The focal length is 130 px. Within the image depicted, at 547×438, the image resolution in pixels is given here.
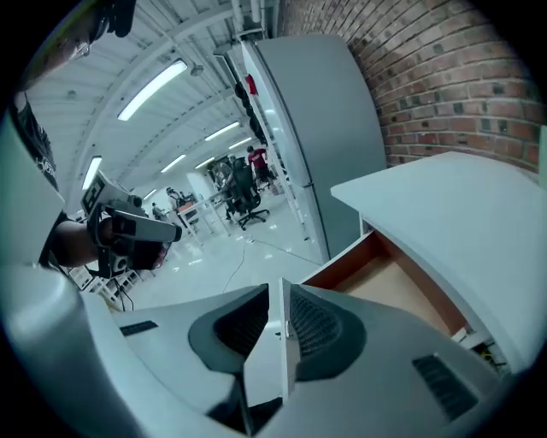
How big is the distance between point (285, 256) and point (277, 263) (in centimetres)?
12.8

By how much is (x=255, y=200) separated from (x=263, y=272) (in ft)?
4.405

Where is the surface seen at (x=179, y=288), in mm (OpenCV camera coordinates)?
(-1485, 1057, 1548)

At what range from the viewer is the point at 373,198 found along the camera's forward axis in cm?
20.6

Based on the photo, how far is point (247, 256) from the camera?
1639mm

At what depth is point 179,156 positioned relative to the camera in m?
3.366

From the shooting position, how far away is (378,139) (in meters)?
0.573

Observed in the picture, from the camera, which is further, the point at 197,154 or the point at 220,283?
the point at 197,154

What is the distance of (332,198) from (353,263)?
1.488 ft

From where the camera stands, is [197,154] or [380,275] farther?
[197,154]

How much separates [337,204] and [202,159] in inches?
172.80

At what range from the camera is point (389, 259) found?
302mm

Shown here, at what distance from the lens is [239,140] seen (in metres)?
3.552

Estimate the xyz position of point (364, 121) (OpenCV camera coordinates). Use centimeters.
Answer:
(49.4, -55.2, 53.2)

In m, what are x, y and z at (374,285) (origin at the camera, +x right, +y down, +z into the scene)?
(0.284, 0.190, 0.295)

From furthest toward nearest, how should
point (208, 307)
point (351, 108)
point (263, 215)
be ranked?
point (263, 215) → point (351, 108) → point (208, 307)

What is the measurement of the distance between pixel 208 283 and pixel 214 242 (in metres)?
1.039

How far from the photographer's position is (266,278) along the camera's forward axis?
121.4 centimetres

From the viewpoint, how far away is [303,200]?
0.779 metres

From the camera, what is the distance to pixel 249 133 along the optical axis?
11.432 ft

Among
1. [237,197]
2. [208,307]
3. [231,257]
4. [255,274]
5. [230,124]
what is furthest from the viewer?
[230,124]

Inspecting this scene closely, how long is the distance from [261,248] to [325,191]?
1208 millimetres
